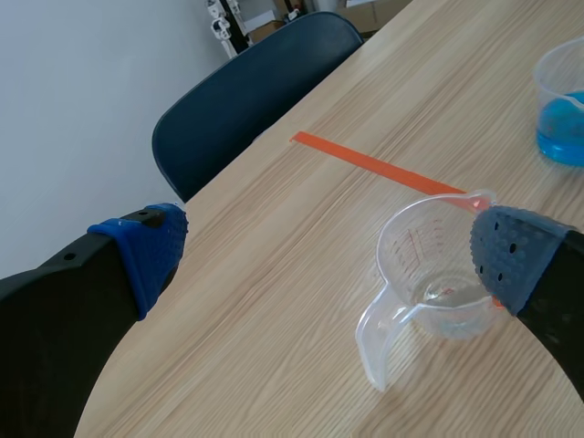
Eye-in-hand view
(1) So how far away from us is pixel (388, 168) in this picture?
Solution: ~429 millimetres
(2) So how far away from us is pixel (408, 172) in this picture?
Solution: ~414 millimetres
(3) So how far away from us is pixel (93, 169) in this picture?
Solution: ~1076 millimetres
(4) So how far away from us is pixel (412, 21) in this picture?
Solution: ~631 millimetres
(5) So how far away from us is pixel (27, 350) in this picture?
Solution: ~62 millimetres
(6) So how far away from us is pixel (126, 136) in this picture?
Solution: ~1188 millimetres
